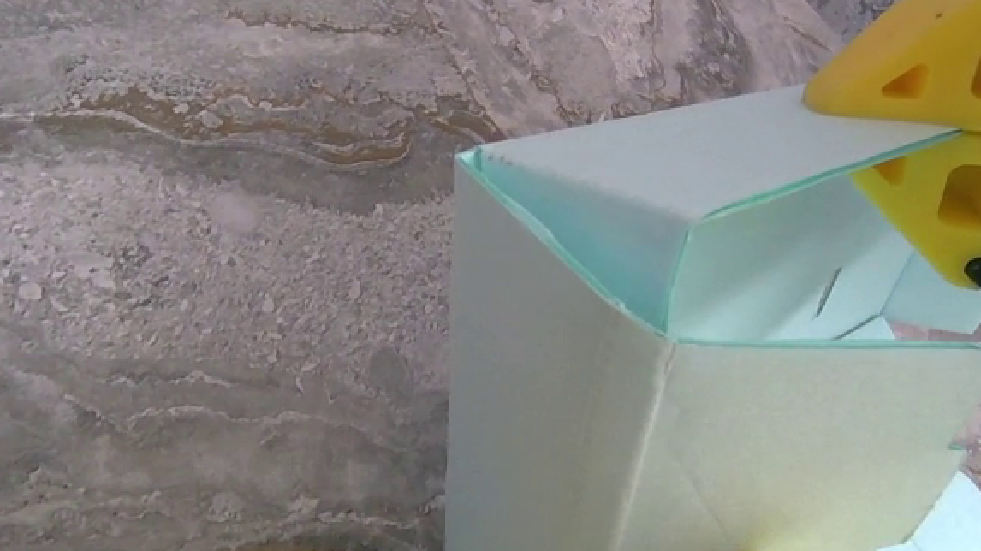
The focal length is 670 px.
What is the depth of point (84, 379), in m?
0.13
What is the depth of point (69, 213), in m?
0.14
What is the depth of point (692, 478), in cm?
7.9
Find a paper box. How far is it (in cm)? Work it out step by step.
Location: (558, 495)
Edges: (451, 418), (968, 418)
Size in pixels = 968 - 451 = 517 px
Actual size ~ 7.7 cm
Depth = focal length * actual size / size in pixels = 670 * 7.7 / 517 = 10.0 cm
